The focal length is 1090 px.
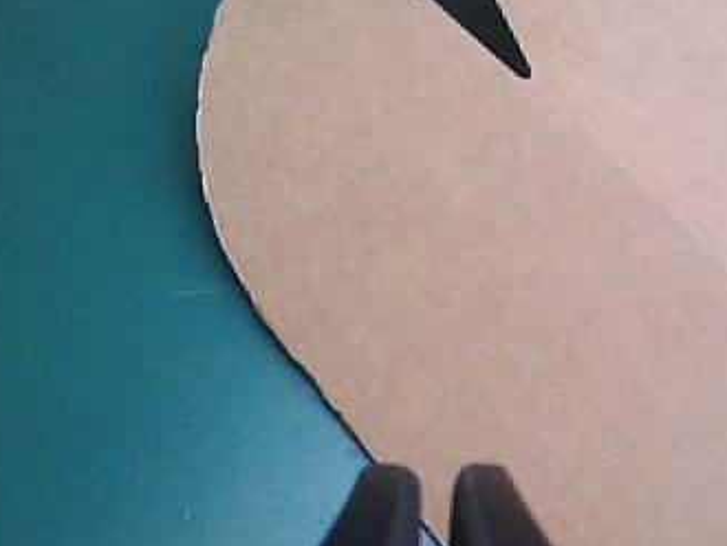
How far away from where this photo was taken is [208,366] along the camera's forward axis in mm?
288

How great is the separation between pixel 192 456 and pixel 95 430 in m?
0.026

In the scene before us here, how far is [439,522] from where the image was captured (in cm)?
26.3

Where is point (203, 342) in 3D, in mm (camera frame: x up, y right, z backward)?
(-18, -42, -292)

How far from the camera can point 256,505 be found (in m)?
0.272

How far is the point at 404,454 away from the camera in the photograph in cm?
27.1

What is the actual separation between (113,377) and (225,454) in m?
0.037

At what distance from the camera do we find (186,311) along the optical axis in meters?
0.296

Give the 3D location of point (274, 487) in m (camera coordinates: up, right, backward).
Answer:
(-0.054, -0.022, -0.274)

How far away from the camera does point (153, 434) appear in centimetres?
28.0

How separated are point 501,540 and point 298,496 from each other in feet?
0.585

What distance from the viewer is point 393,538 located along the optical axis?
100 mm

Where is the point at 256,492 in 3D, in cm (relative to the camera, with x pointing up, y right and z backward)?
(-5.4, -2.6, -27.3)

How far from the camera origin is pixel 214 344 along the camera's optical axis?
291 millimetres

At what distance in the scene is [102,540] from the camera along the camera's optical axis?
0.268 meters
